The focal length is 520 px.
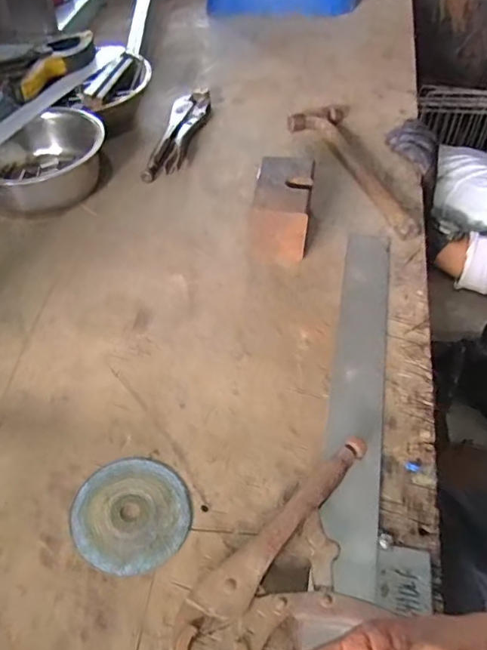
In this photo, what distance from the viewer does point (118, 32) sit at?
1.266 m

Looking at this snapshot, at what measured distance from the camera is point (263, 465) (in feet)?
1.404

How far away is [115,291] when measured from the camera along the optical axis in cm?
57.0

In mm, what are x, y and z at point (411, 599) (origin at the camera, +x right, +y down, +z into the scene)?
(116, 194, 362)

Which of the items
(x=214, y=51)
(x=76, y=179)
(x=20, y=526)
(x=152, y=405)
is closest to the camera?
(x=20, y=526)

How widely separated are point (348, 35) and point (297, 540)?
37.51 inches

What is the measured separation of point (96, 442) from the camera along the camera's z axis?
43.8cm

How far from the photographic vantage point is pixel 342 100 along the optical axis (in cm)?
85.1

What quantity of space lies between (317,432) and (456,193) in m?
0.509

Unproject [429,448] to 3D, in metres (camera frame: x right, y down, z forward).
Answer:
(0.153, 0.106, 0.445)

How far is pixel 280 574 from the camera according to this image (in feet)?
1.214

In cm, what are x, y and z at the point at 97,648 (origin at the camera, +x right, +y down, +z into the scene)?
(-10.1, 22.4, 32.8)

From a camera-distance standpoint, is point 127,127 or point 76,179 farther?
point 127,127

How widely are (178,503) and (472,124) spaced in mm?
1364

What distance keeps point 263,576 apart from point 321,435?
13.6cm

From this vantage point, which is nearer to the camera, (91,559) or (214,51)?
(91,559)

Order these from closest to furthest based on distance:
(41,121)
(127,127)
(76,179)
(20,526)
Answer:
1. (20,526)
2. (76,179)
3. (41,121)
4. (127,127)

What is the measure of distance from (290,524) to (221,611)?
0.079 m

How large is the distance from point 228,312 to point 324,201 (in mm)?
218

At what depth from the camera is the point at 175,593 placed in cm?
35.6

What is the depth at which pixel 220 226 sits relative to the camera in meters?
0.649

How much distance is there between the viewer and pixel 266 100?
2.828 ft

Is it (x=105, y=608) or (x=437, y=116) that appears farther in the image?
(x=437, y=116)
